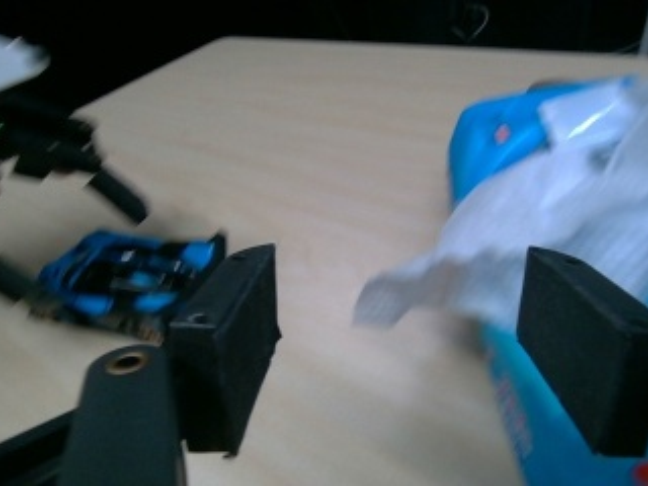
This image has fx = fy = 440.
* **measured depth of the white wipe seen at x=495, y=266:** 15.3 cm
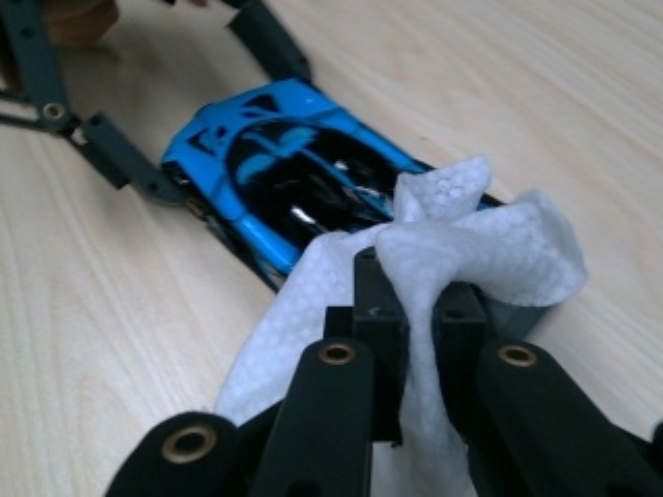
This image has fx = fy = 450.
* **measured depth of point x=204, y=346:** 15.0 cm
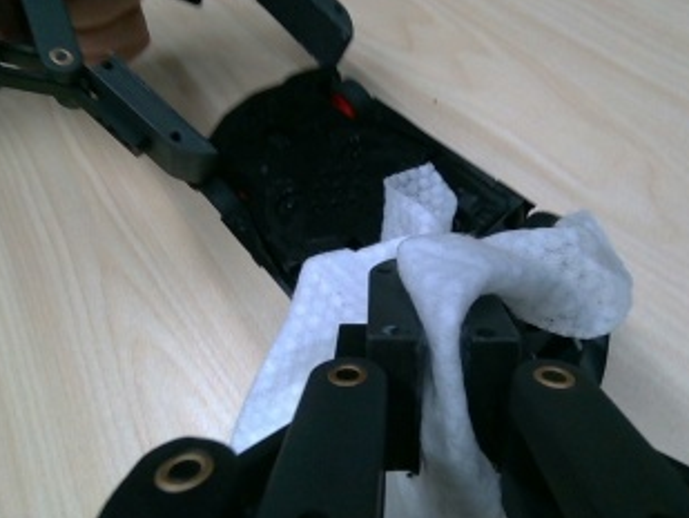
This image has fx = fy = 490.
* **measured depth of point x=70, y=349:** 18.0 cm
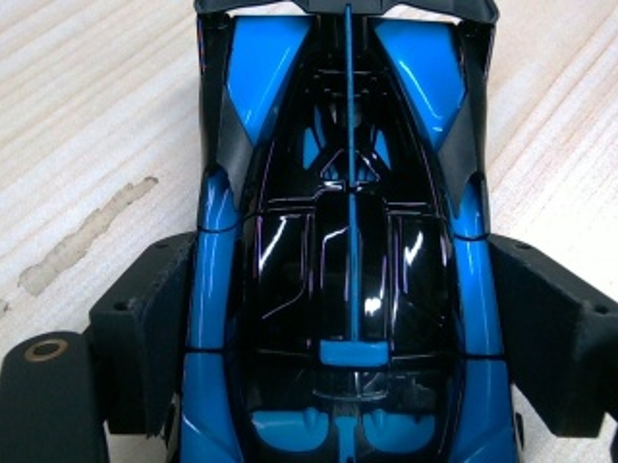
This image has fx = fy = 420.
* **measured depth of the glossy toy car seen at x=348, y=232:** 6.9 cm
